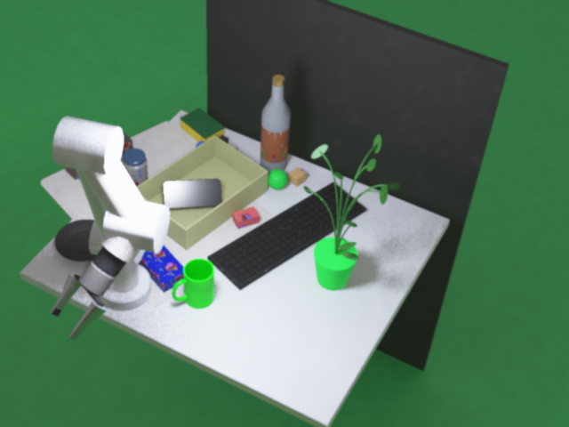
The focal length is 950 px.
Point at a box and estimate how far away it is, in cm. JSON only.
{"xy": [245, 217], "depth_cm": 245.6}
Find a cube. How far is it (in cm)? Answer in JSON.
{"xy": [297, 177], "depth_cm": 256.3}
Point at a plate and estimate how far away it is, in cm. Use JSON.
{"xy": [75, 240], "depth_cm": 240.2}
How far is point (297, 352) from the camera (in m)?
2.206
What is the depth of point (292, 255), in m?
2.397
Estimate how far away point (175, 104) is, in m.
4.193
